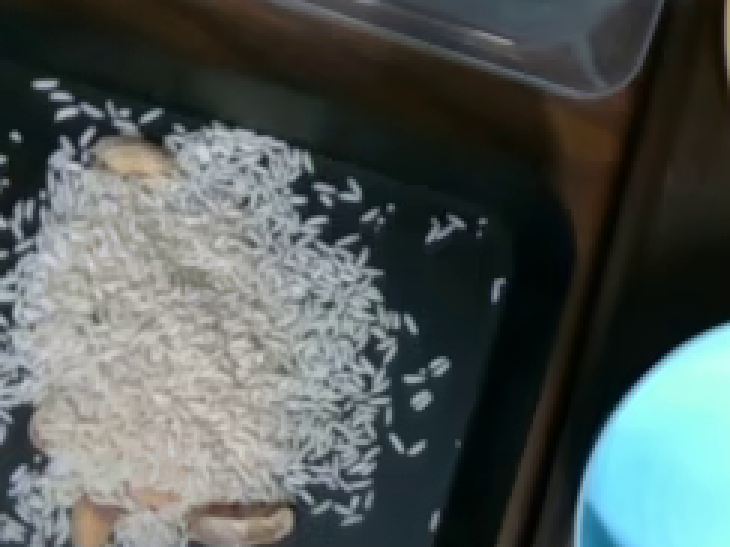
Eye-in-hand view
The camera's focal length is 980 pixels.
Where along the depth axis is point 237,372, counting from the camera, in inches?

11.4

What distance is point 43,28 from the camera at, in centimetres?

29.1

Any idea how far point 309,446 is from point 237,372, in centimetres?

3.0

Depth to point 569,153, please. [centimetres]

29.7

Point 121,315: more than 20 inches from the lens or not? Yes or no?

no

